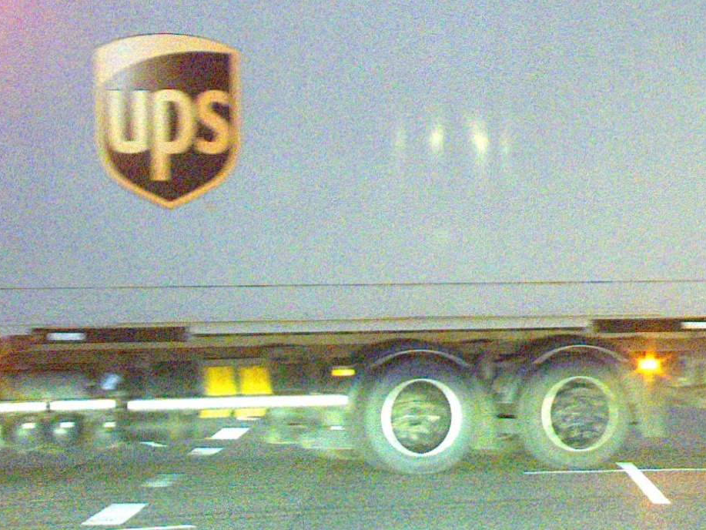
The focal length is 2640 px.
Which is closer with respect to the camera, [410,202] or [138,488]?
[138,488]

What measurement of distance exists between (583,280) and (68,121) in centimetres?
422

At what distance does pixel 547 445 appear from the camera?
20.9 meters

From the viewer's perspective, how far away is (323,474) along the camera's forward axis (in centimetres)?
2031

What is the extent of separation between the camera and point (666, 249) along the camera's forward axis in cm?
2087

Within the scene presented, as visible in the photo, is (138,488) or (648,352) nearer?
(138,488)

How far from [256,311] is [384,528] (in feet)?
13.6

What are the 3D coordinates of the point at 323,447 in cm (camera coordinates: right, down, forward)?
(-26, 163, 2374)

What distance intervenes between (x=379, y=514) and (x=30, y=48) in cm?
477

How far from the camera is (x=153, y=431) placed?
1988 cm

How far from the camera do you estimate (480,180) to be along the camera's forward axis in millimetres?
20481

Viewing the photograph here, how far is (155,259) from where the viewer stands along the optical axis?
779 inches

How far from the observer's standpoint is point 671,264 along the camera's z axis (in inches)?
823

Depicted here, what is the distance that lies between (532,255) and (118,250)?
10.7 ft

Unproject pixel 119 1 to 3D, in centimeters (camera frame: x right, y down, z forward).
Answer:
(-173, -195, 1978)

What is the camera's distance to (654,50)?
2091cm

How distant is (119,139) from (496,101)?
298 centimetres

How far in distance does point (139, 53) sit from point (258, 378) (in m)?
2.66

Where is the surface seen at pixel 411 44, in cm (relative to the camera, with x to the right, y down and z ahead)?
(45, -169, 2037)

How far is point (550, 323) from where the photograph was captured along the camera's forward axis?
2065 cm
